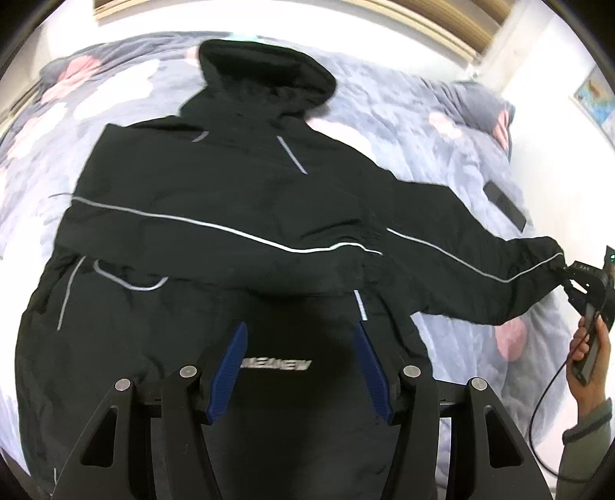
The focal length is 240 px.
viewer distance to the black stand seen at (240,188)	not found
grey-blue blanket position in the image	(404,115)
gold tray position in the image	not found
